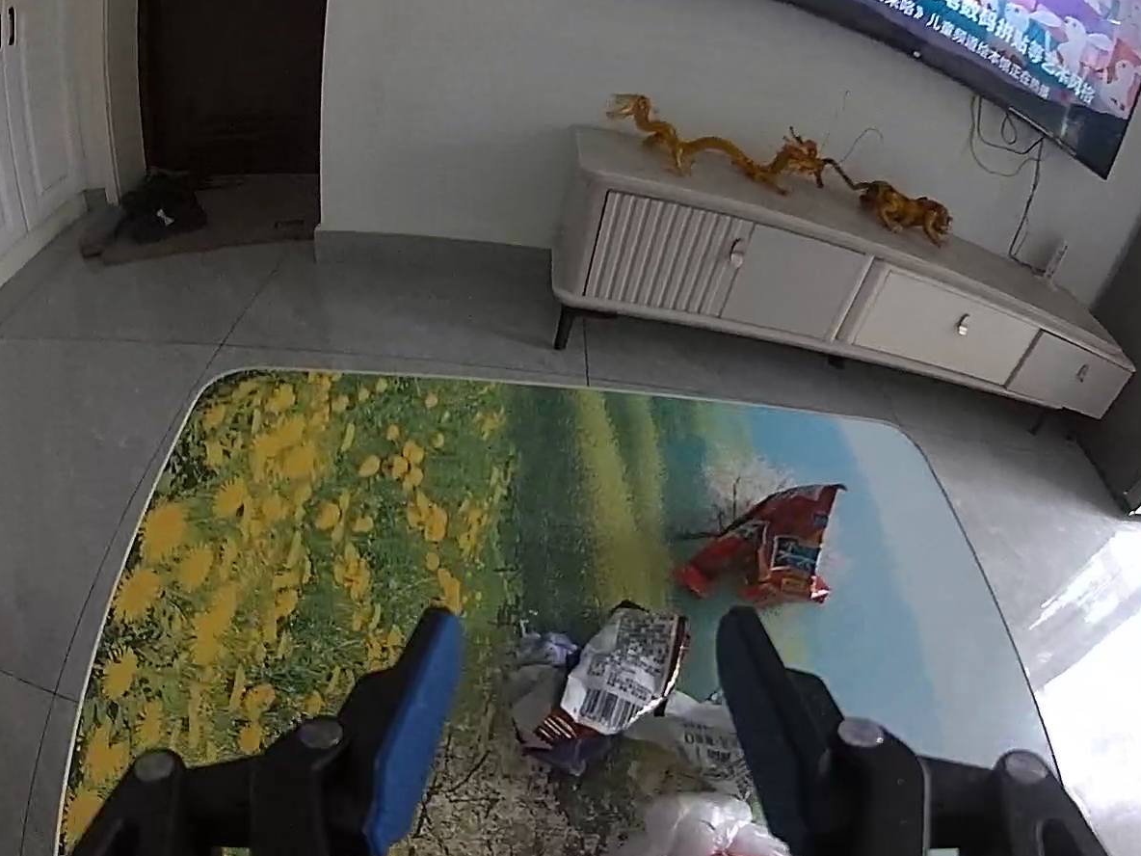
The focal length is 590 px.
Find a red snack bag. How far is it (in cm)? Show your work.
Location: (768, 543)
Edge pixels: (757, 503), (761, 603)
Size in pixels = √((761 − 757)² + (603 − 503)²) = 100 px
Physical size ≈ 5.8 cm
Depth = focal length × physical size ÷ size in pixels = 590 × 5.8 ÷ 100 = 34.2 cm
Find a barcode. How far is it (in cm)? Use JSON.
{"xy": [612, 708], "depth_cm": 22.2}
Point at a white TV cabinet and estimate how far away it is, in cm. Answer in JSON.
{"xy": [840, 287], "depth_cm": 114.3}
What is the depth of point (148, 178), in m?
1.43
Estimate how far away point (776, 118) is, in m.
1.11
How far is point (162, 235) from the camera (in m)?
1.30
